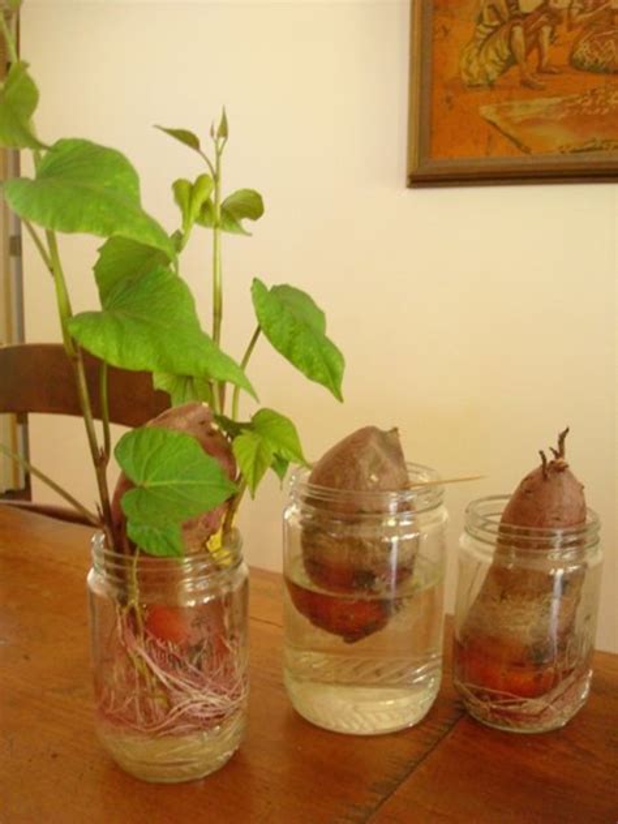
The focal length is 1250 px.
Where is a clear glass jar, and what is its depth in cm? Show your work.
Pixel: (364, 603)
Opposite edges: (359, 733), (369, 493)
Apparent size = sqrt((369 - 359)^2 + (733 - 493)^2) = 240 px
Physical size: about 13.8 cm
Distance from the camera = focal length * physical size / apparent size = 1250 * 13.8 / 240 = 71.9 cm
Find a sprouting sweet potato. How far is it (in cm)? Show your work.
Pixel: (526, 592)
Opposite edges: (502, 694), (565, 430)
Apparent size = sqrt((565 - 502)^2 + (694 - 430)^2) = 271 px
Physical size: about 15.4 cm
Distance from the camera = focal length * physical size / apparent size = 1250 * 15.4 / 271 = 71.0 cm
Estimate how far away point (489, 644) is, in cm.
71.6
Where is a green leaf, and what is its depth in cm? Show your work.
Pixel: (154, 330)
Opposite edges: (76, 314), (254, 390)
Apparent size = sqrt((254 - 76)^2 + (390 - 314)^2) = 194 px
Physical size: about 9.1 cm
Distance from the camera = focal length * physical size / apparent size = 1250 * 9.1 / 194 = 58.6 cm
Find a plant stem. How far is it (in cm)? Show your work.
Pixel: (82, 387)
Opposite edges: (48, 231), (114, 544)
Apparent size = sqrt((114 - 48)^2 + (544 - 231)^2) = 320 px
Physical size: about 16.1 cm
Distance from the camera = focal length * physical size / apparent size = 1250 * 16.1 / 320 = 62.9 cm
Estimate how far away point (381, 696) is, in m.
0.719
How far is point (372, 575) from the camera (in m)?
0.695
